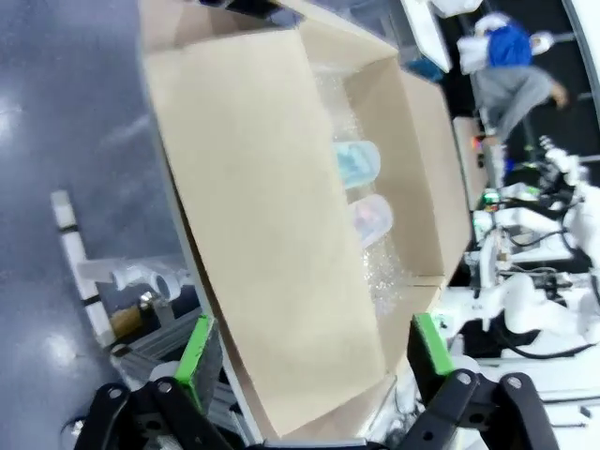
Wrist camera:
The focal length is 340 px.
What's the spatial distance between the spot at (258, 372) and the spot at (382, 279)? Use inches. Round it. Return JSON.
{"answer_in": 13}
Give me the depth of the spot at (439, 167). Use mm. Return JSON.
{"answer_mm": 931}
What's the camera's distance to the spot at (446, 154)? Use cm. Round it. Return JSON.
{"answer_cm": 104}
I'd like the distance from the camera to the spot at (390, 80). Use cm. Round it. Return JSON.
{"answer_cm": 49}
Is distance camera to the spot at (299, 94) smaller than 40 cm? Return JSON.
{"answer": true}
